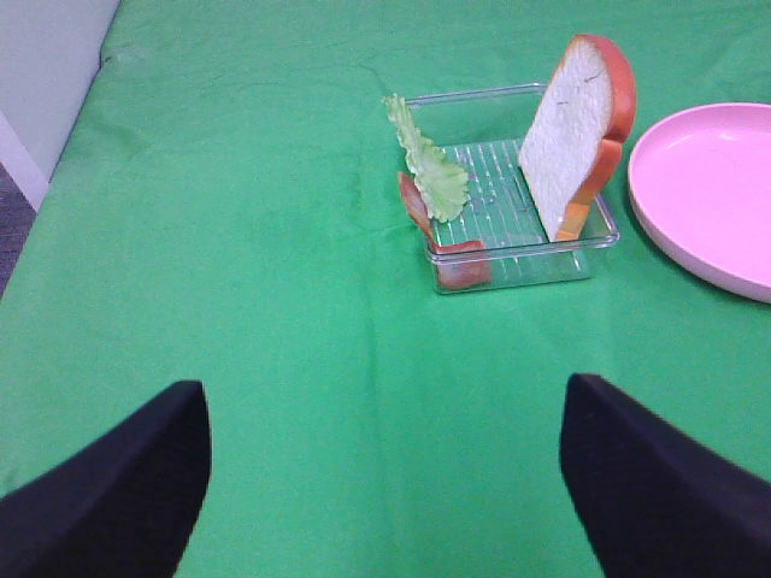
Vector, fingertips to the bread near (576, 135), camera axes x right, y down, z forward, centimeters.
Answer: 13.8, -12.3, 30.6
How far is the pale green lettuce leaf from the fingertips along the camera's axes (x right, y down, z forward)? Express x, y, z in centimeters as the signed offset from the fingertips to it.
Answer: 4.9, -10.4, 39.6
